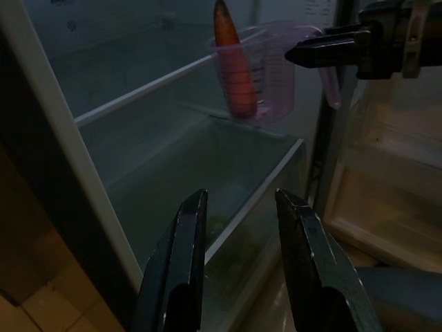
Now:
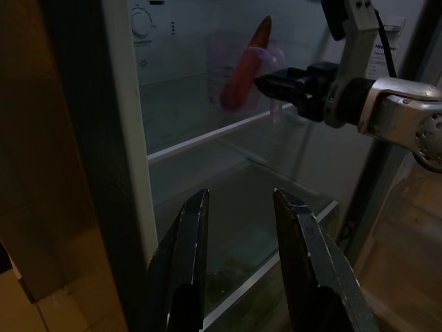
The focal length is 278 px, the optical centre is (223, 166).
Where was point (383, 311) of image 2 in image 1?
[361, 233]
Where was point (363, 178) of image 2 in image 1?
[323, 110]
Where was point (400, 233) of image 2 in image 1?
[365, 156]
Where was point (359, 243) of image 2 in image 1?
[330, 175]
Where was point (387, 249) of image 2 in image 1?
[356, 174]
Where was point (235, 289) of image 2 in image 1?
[215, 240]
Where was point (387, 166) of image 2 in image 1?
[343, 91]
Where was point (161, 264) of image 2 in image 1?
on the gripper
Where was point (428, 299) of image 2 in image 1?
[397, 211]
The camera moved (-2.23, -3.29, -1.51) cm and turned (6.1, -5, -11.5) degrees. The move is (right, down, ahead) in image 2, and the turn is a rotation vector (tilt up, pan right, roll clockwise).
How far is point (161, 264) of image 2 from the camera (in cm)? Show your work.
In image 1: it moves with the camera, so can't triangulate
Depth ≈ 7.2 cm
